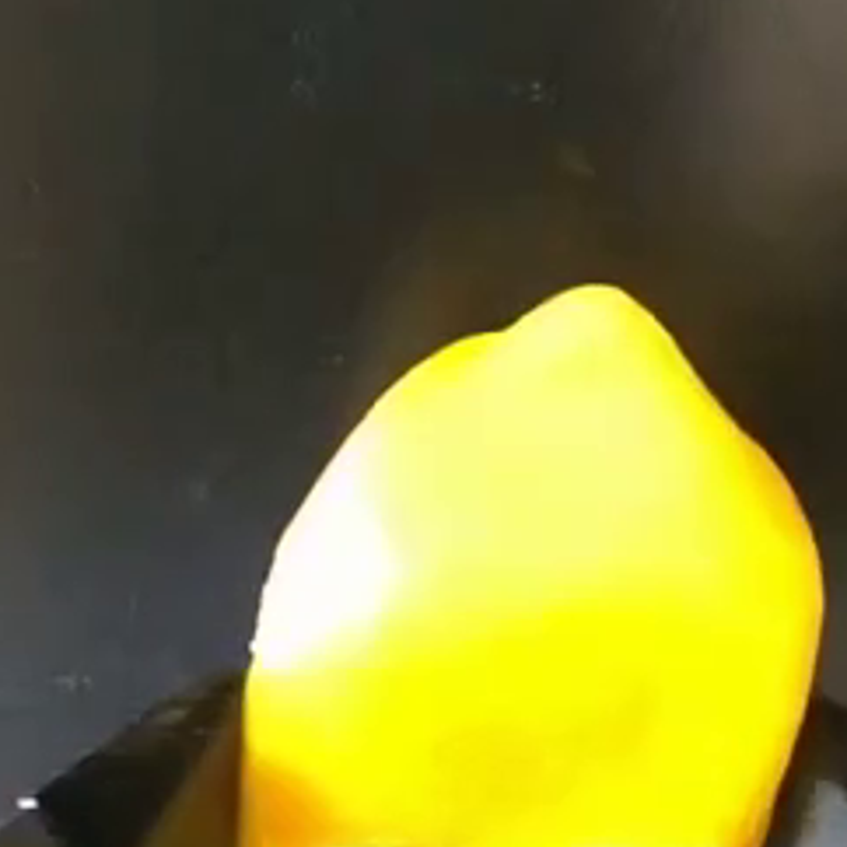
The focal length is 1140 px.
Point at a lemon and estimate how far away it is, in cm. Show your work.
Location: (533, 652)
Opposite edges: (264, 589), (785, 762)
Size in pixels = sqrt((785 - 264)^2 + (762 - 589)^2) = 549 px
Real size ≈ 4.0 cm
Distance = focal length * real size / size in pixels = 1140 * 4.0 / 549 = 8.3 cm
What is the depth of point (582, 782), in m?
0.080
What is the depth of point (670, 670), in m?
0.078
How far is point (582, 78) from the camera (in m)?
0.101
